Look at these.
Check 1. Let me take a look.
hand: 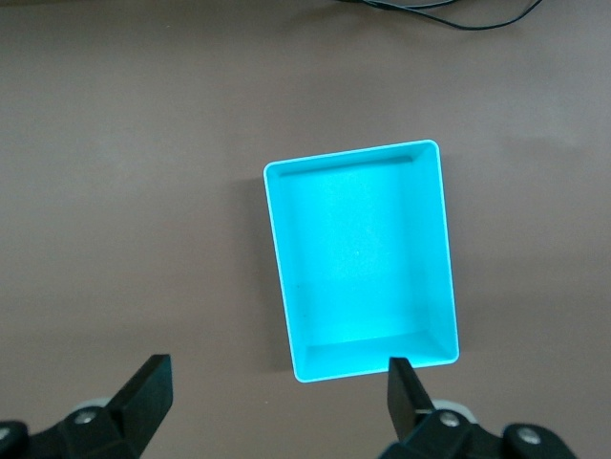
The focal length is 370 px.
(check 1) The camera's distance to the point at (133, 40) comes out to 23.2 inches.
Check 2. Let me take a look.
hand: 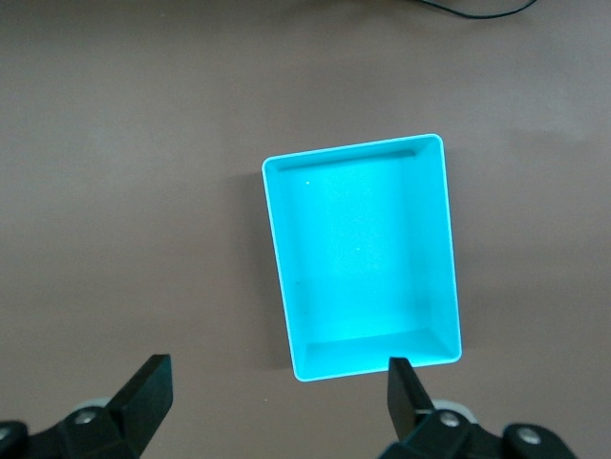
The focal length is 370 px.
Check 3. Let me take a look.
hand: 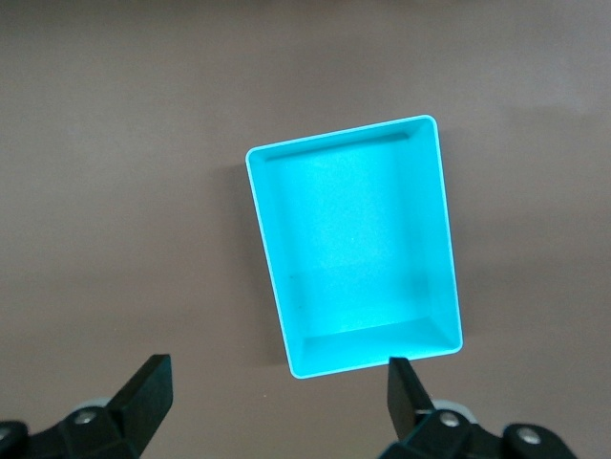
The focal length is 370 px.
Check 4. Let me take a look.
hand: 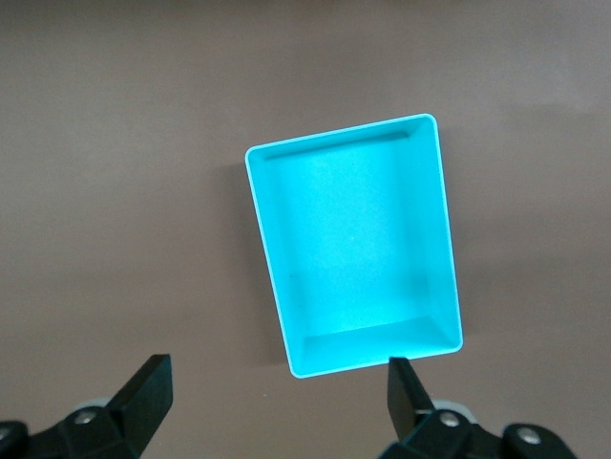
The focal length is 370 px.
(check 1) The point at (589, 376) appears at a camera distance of 24.7 inches.
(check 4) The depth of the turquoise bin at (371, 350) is 21.1 inches.
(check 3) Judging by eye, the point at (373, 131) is 19.0 inches from the camera.
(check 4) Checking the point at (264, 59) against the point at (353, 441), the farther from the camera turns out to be the point at (353, 441).
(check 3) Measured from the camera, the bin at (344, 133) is 18.0 inches away.
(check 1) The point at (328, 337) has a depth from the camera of 24.8 inches.
